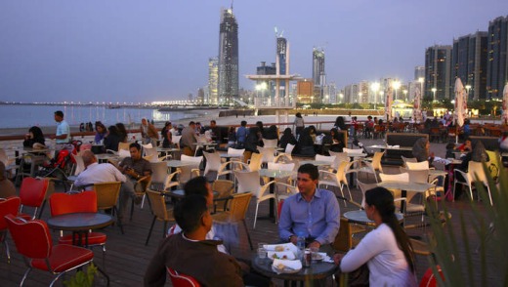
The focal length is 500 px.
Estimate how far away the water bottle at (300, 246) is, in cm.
353.7
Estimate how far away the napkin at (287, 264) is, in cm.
313.4
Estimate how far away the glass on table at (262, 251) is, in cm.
333.1
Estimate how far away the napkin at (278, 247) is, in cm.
343.0
